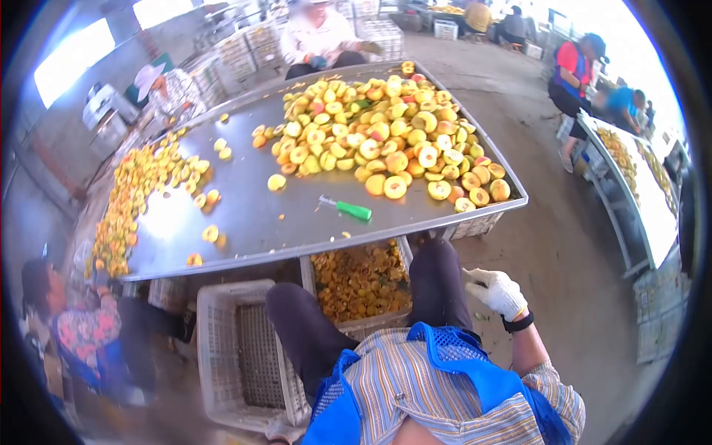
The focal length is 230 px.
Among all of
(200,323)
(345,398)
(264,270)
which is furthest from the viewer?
(264,270)

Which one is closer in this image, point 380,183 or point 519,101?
point 380,183

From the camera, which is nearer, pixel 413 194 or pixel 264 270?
pixel 413 194

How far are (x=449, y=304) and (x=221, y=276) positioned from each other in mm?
1048

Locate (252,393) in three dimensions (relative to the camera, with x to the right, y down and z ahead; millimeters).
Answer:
(-418, 751, 711)

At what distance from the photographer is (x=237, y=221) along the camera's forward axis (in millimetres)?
709

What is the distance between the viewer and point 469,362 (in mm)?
236

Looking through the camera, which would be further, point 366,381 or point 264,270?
point 264,270

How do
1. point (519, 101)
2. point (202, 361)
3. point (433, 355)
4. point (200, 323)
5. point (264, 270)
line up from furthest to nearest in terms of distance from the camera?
point (519, 101)
point (264, 270)
point (200, 323)
point (202, 361)
point (433, 355)

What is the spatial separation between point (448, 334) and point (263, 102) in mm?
1369

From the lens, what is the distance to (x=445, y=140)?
0.682 m

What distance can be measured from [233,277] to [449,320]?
3.253ft

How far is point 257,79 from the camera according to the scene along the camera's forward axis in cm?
206.7

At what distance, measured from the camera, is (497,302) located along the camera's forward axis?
350mm

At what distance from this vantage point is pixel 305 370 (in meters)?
0.422

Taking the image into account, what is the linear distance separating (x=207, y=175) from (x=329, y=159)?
618 mm

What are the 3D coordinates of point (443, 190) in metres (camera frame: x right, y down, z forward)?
(0.278, -0.088, 0.624)

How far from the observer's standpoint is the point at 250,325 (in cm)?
88.7

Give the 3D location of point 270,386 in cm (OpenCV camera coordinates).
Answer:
(-33.2, 70.1, 73.0)

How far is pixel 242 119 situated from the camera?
1.080 m

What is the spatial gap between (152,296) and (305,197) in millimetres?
924

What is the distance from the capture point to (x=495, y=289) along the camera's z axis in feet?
1.180

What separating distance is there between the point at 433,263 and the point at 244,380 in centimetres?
91.1
